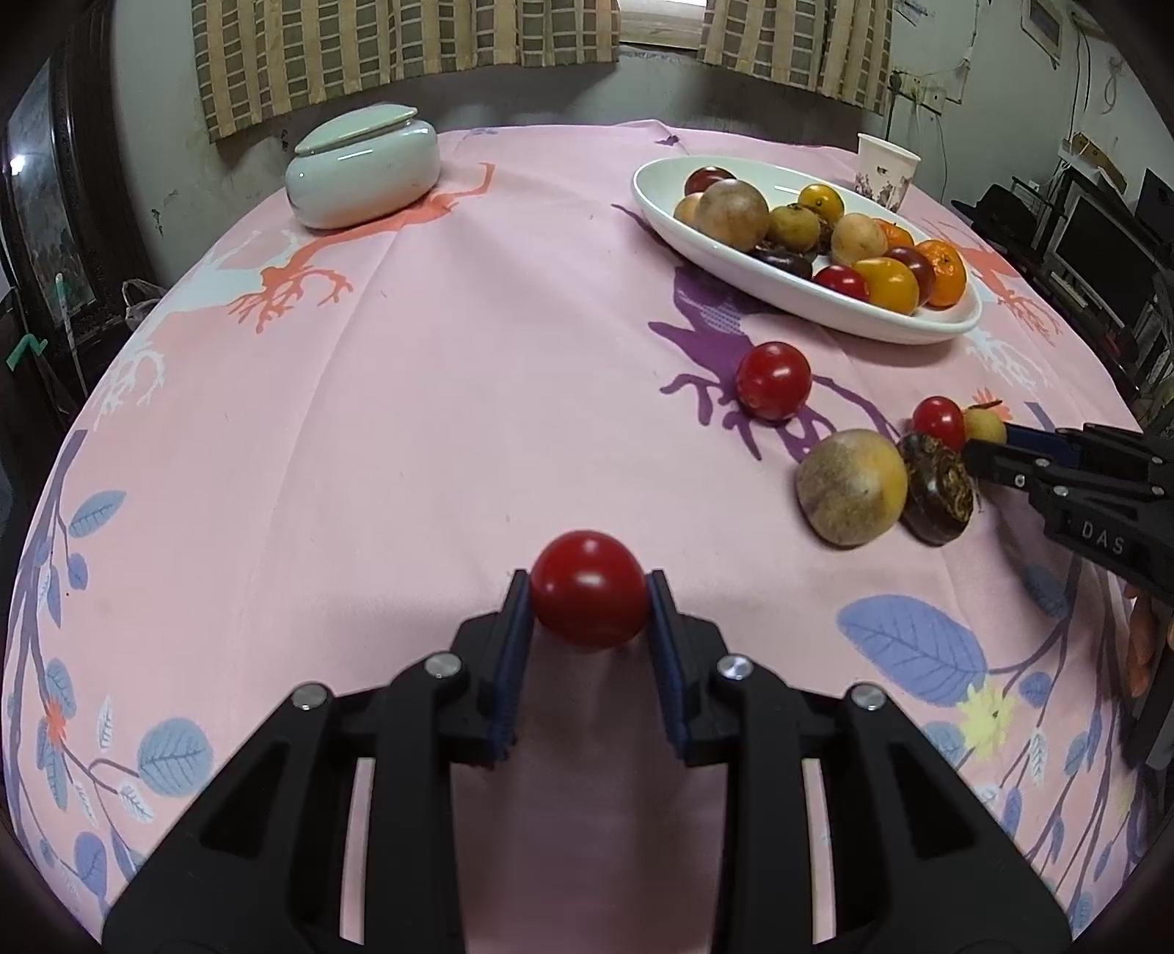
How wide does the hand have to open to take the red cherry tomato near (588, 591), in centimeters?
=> 2.8cm
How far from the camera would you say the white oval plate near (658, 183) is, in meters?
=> 0.273m
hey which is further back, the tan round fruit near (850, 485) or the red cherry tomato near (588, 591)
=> the tan round fruit
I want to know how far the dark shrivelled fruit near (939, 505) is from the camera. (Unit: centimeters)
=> 12.4cm
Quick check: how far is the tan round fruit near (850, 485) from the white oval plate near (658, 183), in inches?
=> 10.1in
